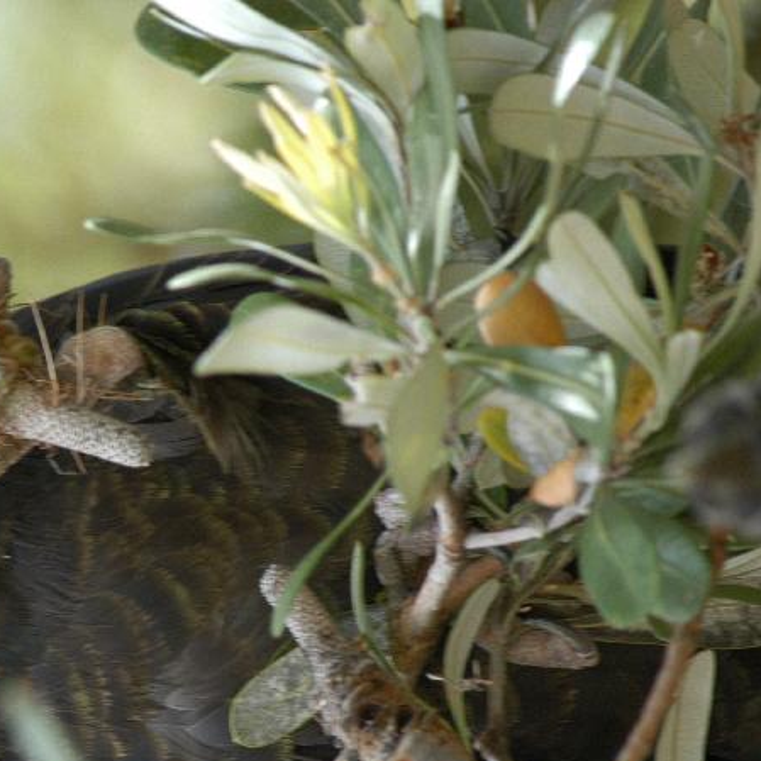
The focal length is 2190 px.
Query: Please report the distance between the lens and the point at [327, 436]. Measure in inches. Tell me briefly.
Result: Estimated at 28 inches.
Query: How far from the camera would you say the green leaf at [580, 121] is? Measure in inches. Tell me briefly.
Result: Roughly 22 inches.
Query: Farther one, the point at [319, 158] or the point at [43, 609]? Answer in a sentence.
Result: I'd go with the point at [43, 609].
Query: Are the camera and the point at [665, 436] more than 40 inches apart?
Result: No.
